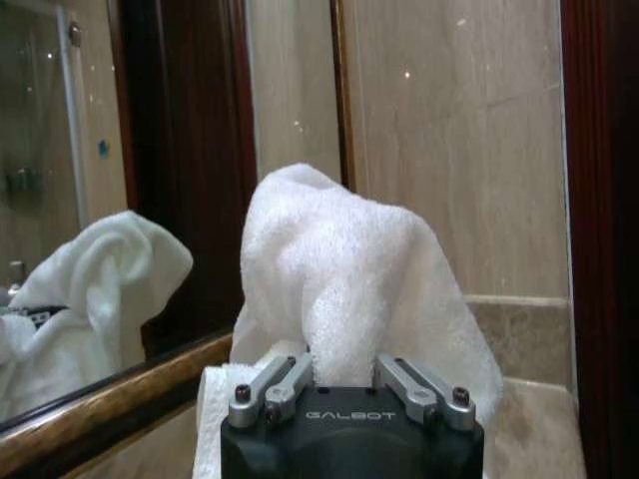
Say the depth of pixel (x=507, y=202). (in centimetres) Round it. 64 cm
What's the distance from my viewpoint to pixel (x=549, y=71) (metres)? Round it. 0.59 m
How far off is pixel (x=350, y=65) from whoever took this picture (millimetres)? 797 mm
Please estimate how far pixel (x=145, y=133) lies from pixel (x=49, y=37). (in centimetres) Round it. 82 cm
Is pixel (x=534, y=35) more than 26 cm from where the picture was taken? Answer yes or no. Yes
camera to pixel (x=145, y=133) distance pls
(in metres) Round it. 1.38 m
